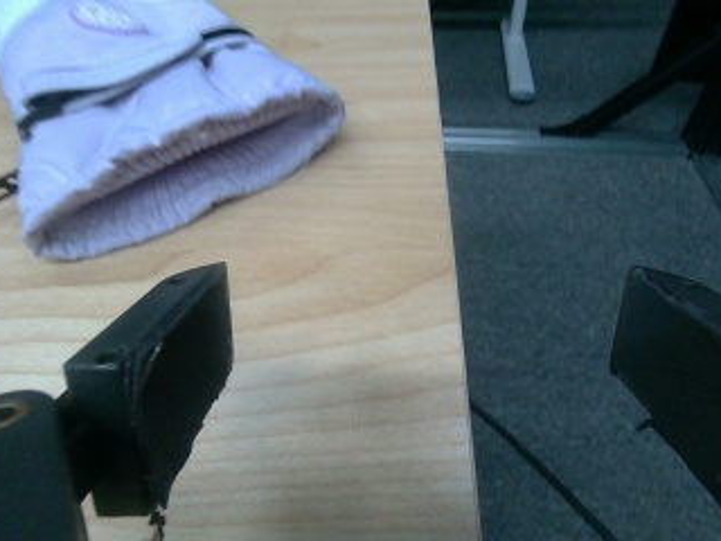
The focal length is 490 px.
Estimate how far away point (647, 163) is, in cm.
117.0
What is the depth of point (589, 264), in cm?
96.5
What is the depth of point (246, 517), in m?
0.111
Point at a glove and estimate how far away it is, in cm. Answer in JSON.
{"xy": [170, 118], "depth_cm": 16.0}
